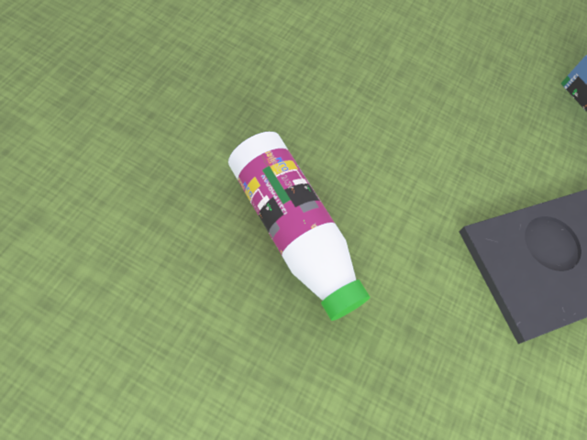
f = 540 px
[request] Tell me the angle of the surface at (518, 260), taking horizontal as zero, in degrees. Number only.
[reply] 0
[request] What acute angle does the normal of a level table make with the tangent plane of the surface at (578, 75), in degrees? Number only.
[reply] 0
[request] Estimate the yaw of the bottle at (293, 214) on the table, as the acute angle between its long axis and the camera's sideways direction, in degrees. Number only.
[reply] 60
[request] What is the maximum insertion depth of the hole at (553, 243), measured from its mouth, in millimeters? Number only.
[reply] 4
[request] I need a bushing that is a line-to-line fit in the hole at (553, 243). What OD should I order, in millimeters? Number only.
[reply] 46
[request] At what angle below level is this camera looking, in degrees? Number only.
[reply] 62
